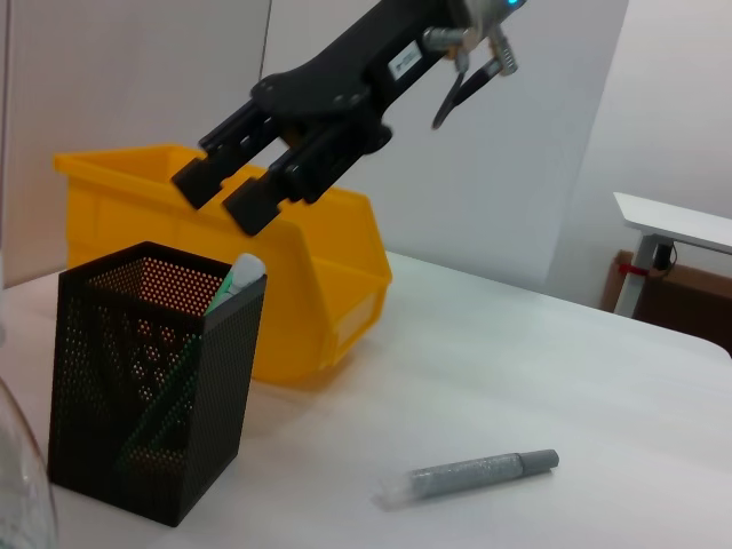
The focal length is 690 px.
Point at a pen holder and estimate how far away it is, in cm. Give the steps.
Position in the image: (149, 447)
Endpoints: (124, 509), (168, 249)
Size in pixels = sqrt((168 - 124)^2 + (509 - 249)^2) = 264 px
Physical size: about 13.1 cm
Depth = focal length * physical size / size in pixels = 690 * 13.1 / 264 = 34.2 cm
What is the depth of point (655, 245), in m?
2.139
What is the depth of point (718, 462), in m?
0.503
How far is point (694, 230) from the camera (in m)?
2.012
